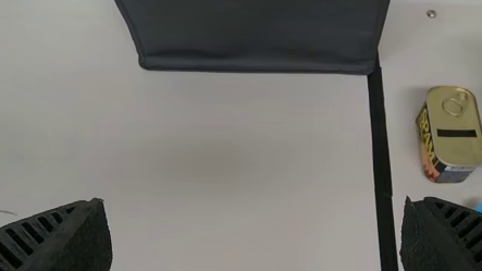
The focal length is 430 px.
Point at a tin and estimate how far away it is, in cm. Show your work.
Location: (449, 126)
Endpoints: (444, 86), (458, 181)
Size in pixels = sqrt((458 - 444)^2 + (181 - 86)^2) = 96 px
Physical size ≈ 11.0 cm
Distance = focal length * physical size / size in pixels = 430 * 11.0 / 96 = 49.3 cm
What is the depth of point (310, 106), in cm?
52.3
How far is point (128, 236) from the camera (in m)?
0.451
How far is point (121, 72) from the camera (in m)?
0.541
